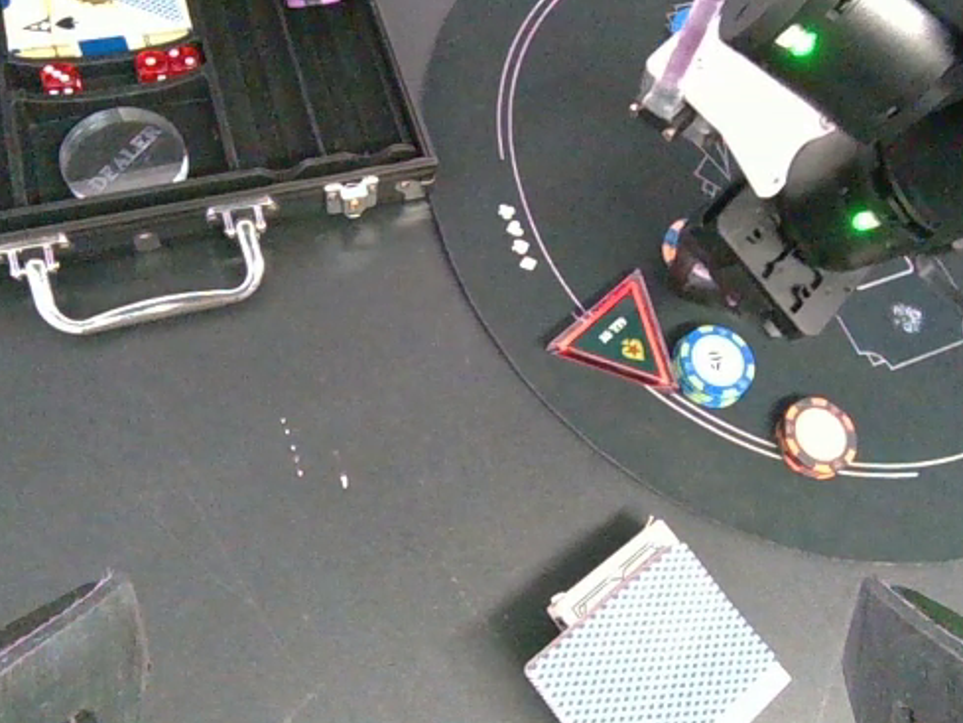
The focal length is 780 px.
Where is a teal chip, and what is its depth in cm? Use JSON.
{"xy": [715, 365], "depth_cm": 39.6}
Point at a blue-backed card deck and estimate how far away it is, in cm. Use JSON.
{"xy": [656, 682], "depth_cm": 31.6}
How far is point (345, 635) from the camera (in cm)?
33.4
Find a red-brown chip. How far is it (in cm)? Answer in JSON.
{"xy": [816, 434], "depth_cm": 39.4}
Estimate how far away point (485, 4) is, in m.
0.487
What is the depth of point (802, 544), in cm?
38.0
